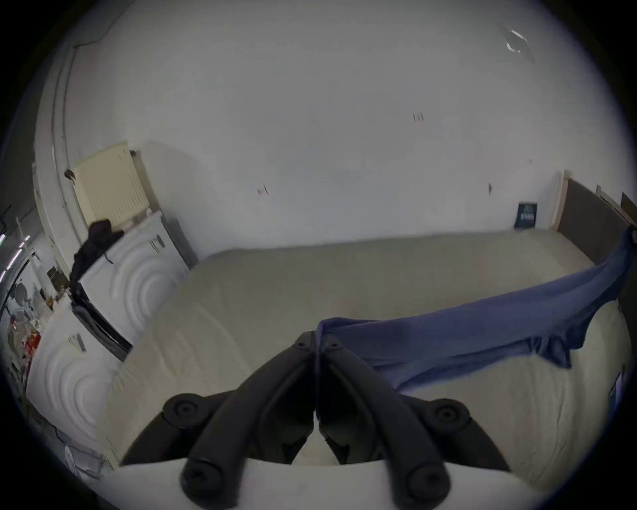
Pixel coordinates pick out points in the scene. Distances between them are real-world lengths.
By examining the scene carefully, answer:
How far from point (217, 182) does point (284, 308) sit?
63.9cm

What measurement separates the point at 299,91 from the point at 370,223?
1.877ft

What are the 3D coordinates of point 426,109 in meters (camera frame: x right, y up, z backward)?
(0.371, 0.504, -0.445)

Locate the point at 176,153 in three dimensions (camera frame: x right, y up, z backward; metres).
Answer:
(-0.697, 0.500, -0.657)

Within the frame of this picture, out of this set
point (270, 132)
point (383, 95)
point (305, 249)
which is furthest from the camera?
point (305, 249)

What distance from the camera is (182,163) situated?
2.255ft

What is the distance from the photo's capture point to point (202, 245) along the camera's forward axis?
0.97 m

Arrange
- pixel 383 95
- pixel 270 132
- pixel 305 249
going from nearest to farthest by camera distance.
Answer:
1. pixel 383 95
2. pixel 270 132
3. pixel 305 249

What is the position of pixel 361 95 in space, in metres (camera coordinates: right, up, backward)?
(0.143, 0.532, -0.467)

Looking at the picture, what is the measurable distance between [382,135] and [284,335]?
68.8 cm

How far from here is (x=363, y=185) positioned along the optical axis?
2.150 feet

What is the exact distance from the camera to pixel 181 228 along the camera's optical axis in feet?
3.05

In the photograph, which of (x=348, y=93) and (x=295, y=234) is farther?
(x=295, y=234)

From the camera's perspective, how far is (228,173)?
700mm

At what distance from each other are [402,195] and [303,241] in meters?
0.47

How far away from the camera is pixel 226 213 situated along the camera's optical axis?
0.82m

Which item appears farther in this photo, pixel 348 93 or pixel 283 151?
pixel 283 151

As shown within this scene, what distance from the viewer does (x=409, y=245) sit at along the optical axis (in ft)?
2.12

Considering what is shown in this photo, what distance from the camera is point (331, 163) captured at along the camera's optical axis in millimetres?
629

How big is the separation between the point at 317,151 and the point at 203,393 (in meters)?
0.81

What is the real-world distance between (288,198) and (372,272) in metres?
0.44

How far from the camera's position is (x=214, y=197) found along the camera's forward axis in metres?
0.78
